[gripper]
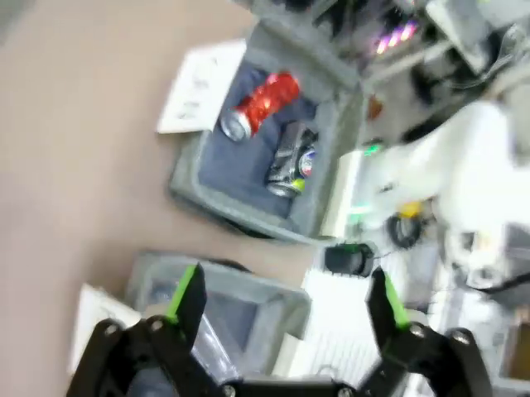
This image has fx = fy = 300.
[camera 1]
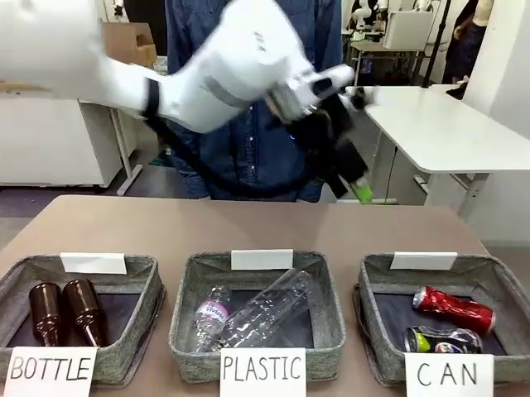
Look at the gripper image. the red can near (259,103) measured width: 4.1cm
